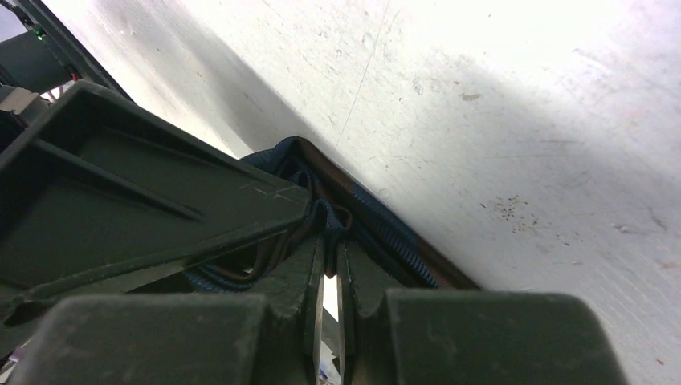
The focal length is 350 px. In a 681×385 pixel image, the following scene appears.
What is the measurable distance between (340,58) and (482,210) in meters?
0.05

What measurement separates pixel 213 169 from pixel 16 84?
43.7 centimetres

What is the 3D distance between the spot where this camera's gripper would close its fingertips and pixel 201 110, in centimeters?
10.9

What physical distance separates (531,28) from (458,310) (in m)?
0.04

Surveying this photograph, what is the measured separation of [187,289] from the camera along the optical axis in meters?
0.14

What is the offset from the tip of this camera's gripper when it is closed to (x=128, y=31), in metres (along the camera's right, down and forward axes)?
(-0.120, -0.112, 0.052)

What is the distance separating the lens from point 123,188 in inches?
4.08

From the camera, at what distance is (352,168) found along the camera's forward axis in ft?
0.39

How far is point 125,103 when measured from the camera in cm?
10.8

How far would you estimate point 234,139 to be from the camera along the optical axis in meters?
0.19

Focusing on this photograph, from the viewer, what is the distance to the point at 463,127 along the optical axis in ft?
0.24

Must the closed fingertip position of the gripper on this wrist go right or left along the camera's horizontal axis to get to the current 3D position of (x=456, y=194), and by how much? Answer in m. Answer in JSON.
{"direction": "right", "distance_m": 0.033}

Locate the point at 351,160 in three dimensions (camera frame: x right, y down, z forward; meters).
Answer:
(0.004, -0.010, 0.116)

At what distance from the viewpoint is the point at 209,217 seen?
11.1 centimetres

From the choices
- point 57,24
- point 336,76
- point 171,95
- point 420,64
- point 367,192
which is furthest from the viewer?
point 57,24

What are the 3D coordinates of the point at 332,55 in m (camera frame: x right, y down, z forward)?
(-0.001, -0.035, 0.089)

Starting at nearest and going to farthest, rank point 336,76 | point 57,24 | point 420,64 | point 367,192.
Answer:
point 420,64, point 336,76, point 367,192, point 57,24

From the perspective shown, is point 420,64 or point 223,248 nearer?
point 420,64

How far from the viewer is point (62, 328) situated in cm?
3.1

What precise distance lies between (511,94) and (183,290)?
12.9 centimetres

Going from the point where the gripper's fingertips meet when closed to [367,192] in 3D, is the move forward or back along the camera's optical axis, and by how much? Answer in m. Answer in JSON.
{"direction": "back", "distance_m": 0.029}

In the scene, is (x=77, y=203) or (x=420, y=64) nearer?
(x=420, y=64)

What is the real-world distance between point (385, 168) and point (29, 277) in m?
0.10

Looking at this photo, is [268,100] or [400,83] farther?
[268,100]

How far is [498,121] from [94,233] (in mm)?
110

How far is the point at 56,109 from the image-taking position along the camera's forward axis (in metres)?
0.10

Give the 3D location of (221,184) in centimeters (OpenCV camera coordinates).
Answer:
(-3.9, -0.3, 11.7)
